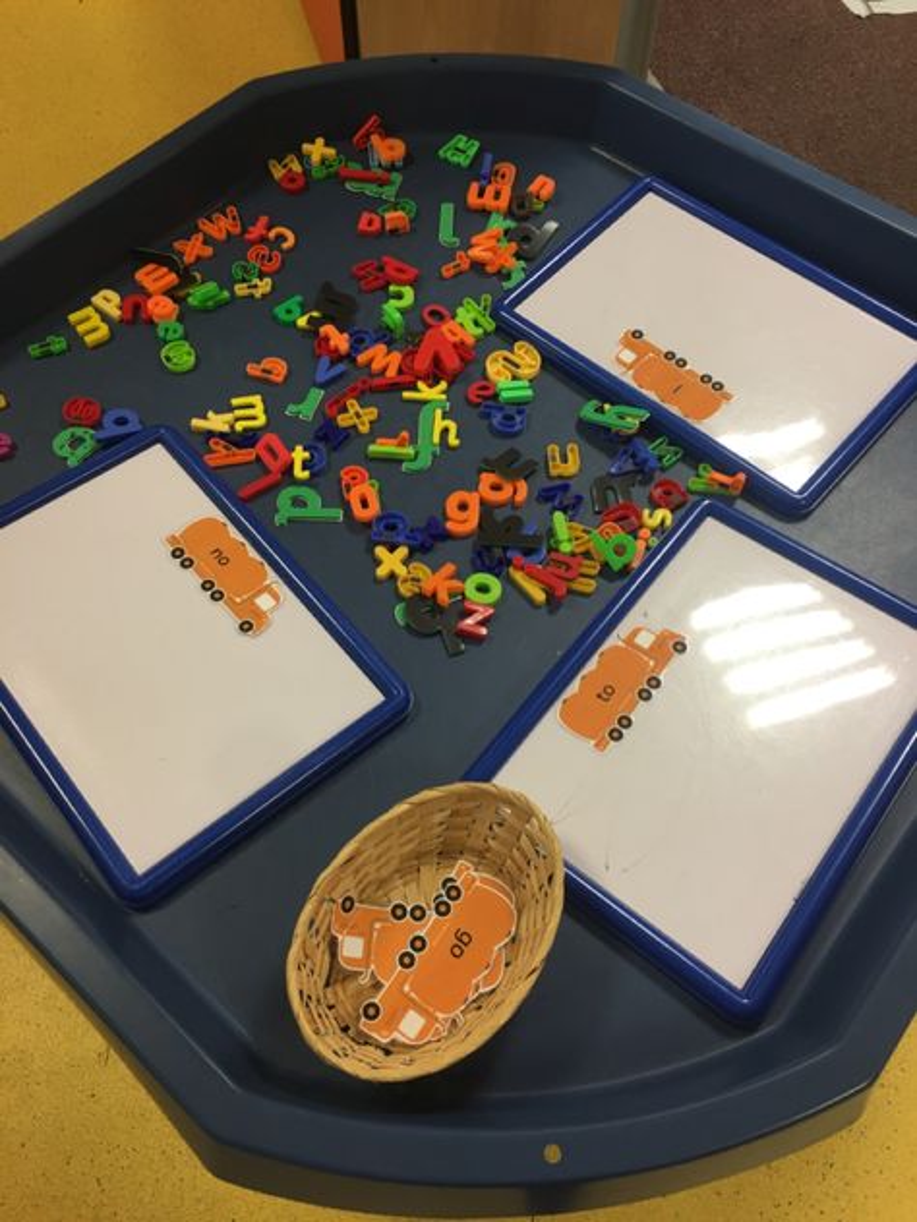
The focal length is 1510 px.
Operator: Give me a length estimate for the wicker basket at pixel 414,880. In centimetres, please.
Robot: 22
Operator: Distance of the wicker basket at pixel 414,880 from the lens in centimetres?
Robot: 105
Operator: Determine whether the wicker basket at pixel 414,880 is narrower than 7.6 centimetres.
Robot: no
